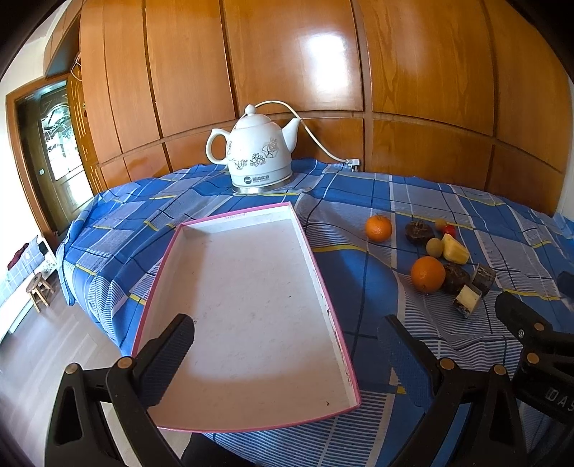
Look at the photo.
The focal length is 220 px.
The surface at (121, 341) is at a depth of 21.4 cm.
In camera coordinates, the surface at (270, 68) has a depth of 45.9 cm.
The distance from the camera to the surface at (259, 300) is 23.2 cm.
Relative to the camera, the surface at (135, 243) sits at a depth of 36.4 cm.
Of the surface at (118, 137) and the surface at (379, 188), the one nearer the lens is the surface at (379, 188).
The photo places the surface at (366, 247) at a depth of 27.9 cm.
